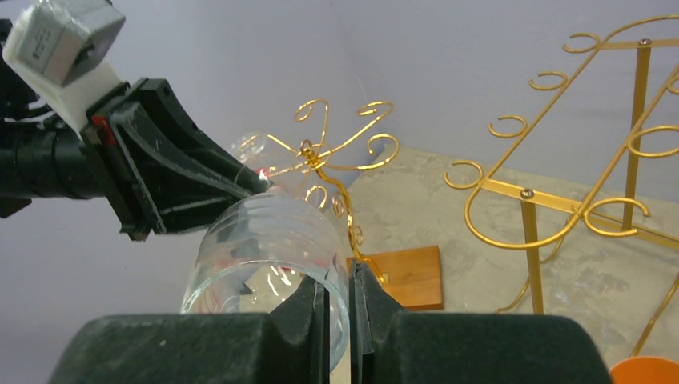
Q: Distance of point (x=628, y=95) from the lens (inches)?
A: about 19.3 in
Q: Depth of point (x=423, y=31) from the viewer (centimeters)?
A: about 65.0 cm
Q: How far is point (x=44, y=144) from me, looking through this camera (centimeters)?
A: about 23.2 cm
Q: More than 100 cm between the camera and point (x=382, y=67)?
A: nope
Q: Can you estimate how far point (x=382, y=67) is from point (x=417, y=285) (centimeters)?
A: about 48.5 cm
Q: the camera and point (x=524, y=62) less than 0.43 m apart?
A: nope
